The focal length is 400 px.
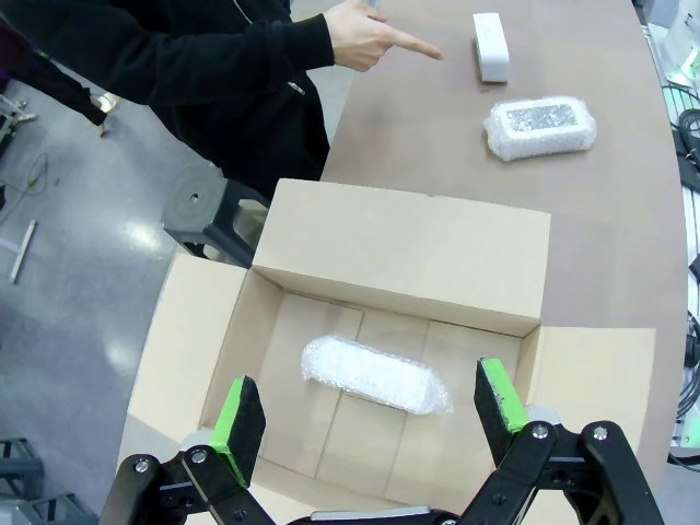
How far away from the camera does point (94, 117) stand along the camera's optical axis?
221.2 centimetres

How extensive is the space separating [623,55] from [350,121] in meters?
0.567

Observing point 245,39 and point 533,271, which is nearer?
point 533,271

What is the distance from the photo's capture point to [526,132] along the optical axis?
1.654 feet

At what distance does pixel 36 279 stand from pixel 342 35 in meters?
2.774

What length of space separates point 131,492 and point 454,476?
0.456 meters

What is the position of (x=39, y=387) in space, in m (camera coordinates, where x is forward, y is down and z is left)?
(1.857, 0.758, 1.932)

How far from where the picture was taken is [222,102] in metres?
0.610

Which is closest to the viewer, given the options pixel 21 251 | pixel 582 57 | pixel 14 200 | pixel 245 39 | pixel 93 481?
pixel 245 39

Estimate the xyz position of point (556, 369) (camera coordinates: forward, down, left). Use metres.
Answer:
(0.353, 0.103, -0.209)

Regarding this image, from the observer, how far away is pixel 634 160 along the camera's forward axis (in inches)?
19.66

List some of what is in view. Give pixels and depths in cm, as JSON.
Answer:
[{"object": "open box", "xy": [405, 257], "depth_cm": 43.4}, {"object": "clock", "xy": [491, 46], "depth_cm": 54.4}, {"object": "counter", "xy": [438, 153], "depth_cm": 58.6}]

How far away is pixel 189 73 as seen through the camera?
1.405 ft

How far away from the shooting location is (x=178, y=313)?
19.23 inches

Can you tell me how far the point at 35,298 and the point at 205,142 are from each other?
94.00 inches

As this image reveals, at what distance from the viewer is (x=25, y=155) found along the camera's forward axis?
274.5 cm

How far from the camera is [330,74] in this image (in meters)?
1.936

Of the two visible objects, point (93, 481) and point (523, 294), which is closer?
point (523, 294)
